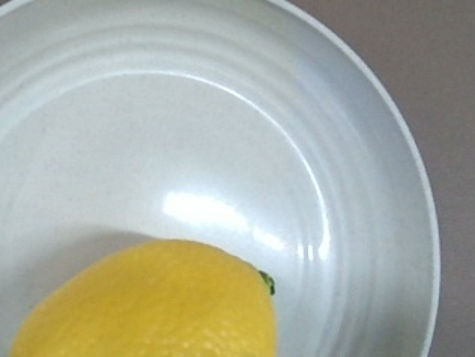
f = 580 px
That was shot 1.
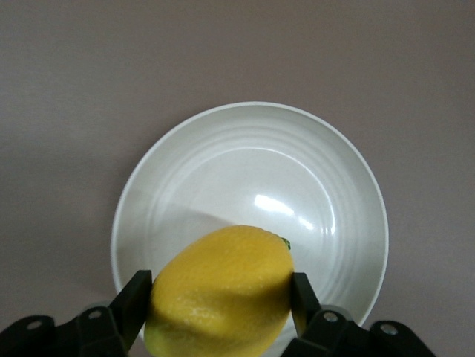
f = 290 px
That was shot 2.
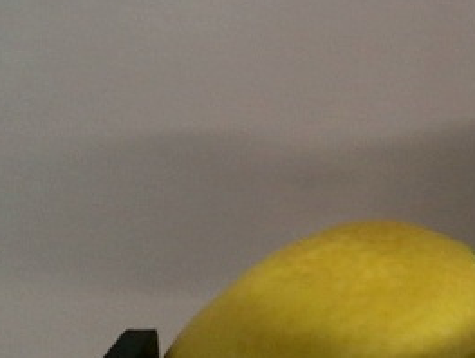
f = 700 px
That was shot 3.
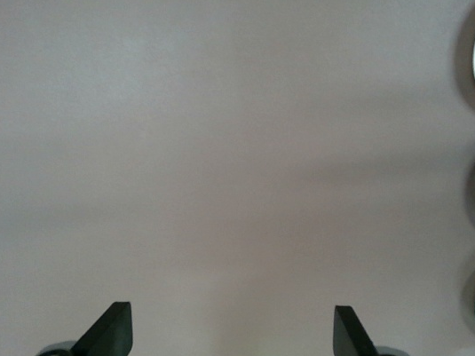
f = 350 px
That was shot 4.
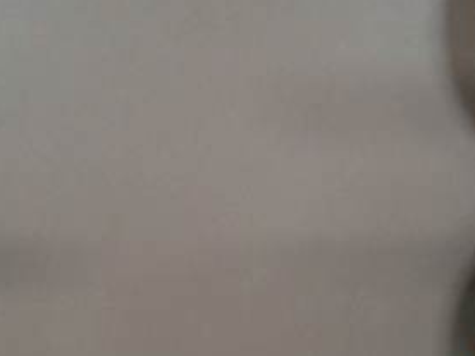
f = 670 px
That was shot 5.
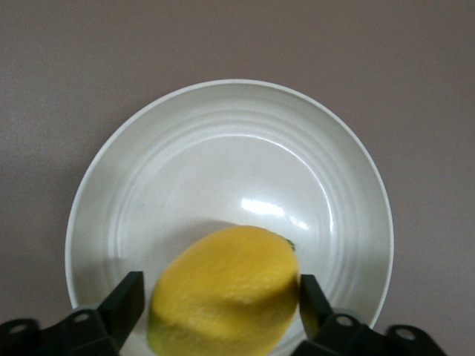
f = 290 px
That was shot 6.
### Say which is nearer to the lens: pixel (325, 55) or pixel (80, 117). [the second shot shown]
Pixel (80, 117)

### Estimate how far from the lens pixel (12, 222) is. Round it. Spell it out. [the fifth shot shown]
Thirty-eight centimetres

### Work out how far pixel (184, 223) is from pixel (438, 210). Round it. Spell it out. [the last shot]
Twenty centimetres

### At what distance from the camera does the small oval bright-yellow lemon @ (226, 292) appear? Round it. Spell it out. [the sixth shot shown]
Thirteen centimetres

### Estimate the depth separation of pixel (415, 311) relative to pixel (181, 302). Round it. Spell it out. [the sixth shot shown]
Ten centimetres

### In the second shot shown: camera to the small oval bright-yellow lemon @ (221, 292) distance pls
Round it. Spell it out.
Thirteen centimetres

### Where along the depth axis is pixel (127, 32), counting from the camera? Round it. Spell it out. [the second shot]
Twenty-one centimetres

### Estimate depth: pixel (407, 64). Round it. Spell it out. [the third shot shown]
Twenty-four centimetres

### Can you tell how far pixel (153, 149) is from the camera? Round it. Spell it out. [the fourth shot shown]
Fifty-two centimetres

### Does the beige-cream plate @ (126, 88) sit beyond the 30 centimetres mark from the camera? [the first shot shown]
No

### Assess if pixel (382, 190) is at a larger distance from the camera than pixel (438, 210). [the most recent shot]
No

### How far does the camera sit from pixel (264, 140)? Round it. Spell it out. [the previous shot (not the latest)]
Thirty-seven centimetres

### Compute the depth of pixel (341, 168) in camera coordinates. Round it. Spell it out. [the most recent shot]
Nineteen centimetres

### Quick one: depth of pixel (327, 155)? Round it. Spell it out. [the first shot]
Twenty-two centimetres

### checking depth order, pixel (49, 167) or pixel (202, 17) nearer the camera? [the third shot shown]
Pixel (202, 17)

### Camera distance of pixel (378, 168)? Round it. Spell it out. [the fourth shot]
Fifty-one centimetres

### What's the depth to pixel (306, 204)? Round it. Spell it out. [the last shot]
Twenty centimetres

